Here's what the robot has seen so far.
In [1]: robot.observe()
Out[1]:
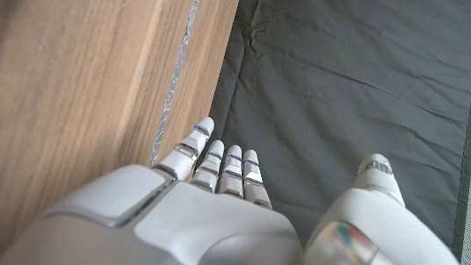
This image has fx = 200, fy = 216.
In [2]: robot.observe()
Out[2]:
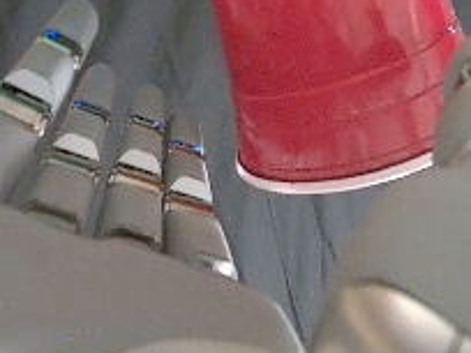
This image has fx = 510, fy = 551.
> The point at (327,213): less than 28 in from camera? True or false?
False.
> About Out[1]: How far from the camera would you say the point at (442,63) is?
23.4 in.
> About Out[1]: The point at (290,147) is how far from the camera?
21.3 in.
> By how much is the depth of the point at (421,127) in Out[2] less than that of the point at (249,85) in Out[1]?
15.9 in.
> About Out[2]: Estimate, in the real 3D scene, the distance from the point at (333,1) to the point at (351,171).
1.9 in.
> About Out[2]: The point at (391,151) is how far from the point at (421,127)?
0.4 in.
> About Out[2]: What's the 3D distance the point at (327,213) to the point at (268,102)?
30.8 in.
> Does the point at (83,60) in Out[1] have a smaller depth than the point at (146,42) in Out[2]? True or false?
True.
